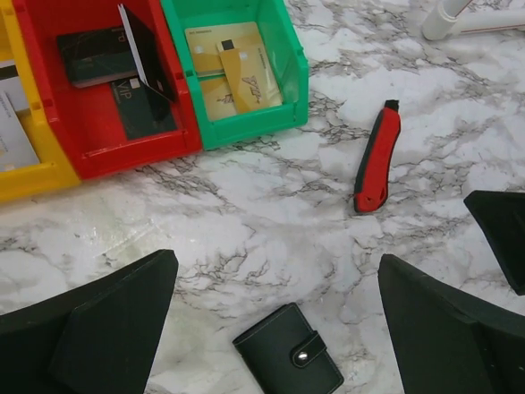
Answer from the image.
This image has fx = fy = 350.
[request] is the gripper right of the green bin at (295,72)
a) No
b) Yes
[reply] a
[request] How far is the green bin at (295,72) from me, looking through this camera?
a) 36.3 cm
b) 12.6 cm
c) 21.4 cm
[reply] a
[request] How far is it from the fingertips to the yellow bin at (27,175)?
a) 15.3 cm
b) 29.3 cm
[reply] b
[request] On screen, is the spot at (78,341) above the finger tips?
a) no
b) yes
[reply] a
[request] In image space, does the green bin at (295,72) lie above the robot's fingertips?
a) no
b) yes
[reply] b
